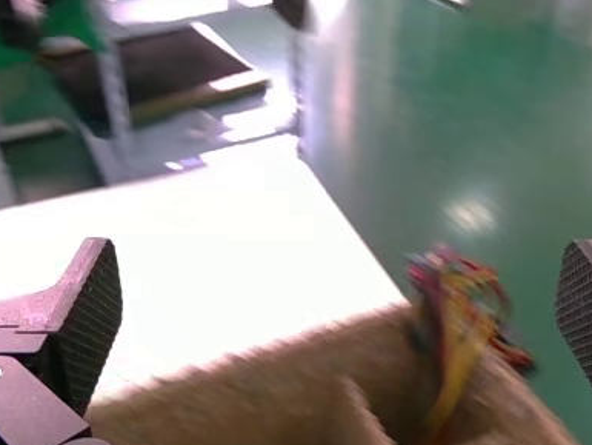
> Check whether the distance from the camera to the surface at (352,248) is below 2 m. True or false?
True.
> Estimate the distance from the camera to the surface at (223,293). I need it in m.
The camera is 0.88 m from the surface at (223,293).
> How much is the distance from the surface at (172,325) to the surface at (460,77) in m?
That's roughly 2.23 m.
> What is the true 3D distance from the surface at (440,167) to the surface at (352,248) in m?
Roughly 1.37 m.
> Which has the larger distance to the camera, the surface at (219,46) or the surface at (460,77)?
That would be the surface at (460,77).
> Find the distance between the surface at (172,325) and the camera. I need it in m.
Roughly 0.84 m from the viewpoint.
